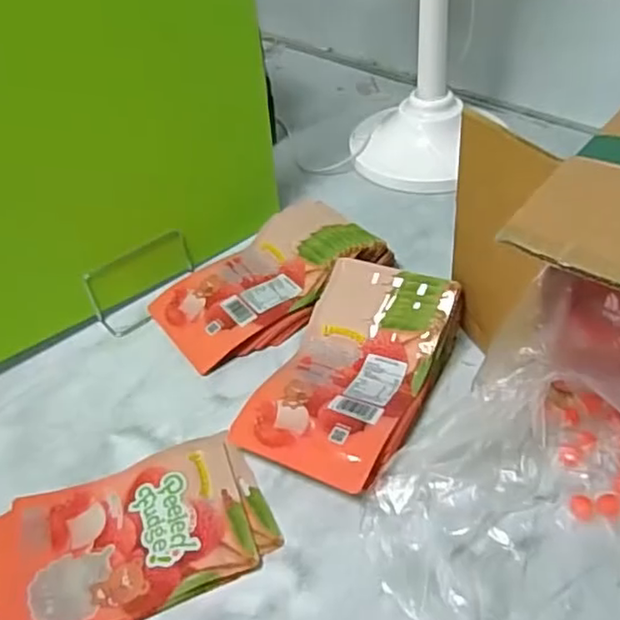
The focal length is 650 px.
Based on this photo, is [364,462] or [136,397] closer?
[364,462]

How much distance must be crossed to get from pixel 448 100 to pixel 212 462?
2.324 ft

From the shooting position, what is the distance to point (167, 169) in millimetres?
874

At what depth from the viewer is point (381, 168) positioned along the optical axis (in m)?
1.10

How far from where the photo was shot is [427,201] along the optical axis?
39.46 inches

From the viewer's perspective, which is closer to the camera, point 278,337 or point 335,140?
point 278,337

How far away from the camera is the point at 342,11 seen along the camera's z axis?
1.41m

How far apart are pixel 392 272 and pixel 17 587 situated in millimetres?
502

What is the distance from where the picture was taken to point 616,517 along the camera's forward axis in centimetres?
59.8

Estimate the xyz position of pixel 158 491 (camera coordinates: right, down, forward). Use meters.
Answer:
(-0.152, 0.182, 0.655)

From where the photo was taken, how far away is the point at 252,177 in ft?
3.04

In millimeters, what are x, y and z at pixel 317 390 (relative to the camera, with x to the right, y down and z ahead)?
(8, 87, 706)

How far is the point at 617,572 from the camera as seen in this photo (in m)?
0.57

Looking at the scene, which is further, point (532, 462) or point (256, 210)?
point (256, 210)

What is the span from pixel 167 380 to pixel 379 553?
0.33 meters

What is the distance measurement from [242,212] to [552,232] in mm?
561

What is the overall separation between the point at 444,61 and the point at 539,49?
212 mm

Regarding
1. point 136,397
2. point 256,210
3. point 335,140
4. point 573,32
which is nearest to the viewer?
point 136,397

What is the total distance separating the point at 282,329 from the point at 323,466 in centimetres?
22.5

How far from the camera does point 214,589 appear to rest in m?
0.58

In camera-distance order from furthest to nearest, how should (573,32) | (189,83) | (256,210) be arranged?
(573,32) → (256,210) → (189,83)

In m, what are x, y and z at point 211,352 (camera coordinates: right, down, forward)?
(-0.121, 0.053, 0.799)

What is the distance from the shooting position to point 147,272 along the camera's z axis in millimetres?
894
